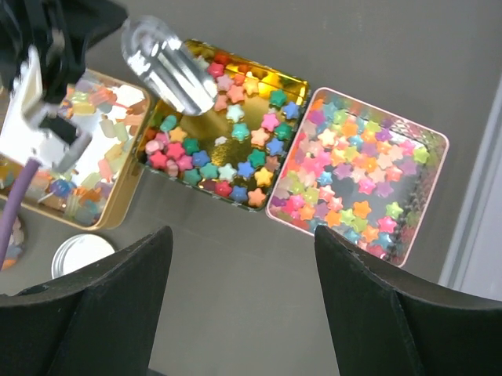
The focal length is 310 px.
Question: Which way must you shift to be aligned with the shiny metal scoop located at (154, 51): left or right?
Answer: left

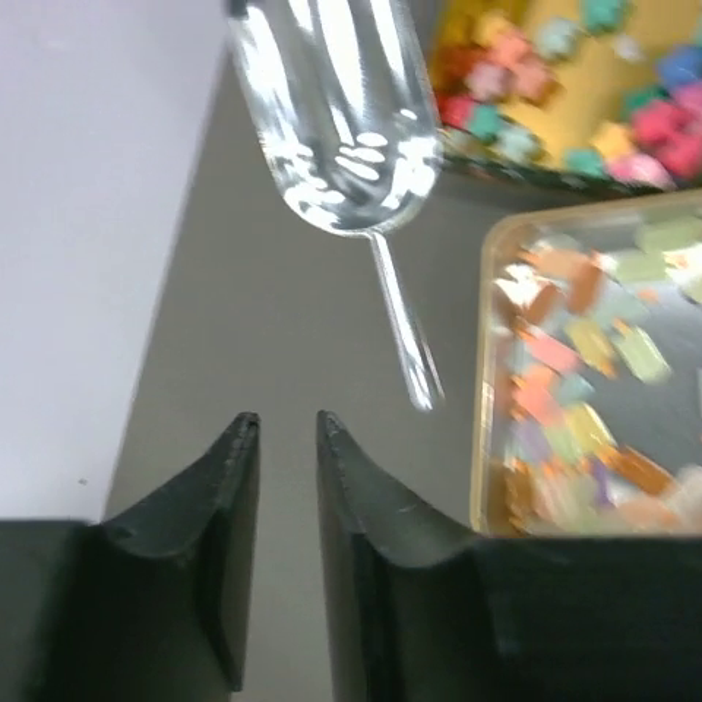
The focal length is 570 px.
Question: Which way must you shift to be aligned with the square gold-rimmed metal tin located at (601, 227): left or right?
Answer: right

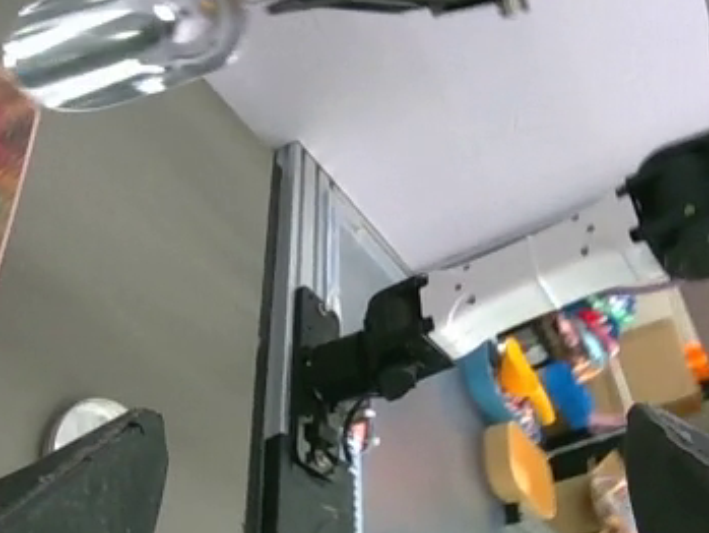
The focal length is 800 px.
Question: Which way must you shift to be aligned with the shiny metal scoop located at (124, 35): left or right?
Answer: left

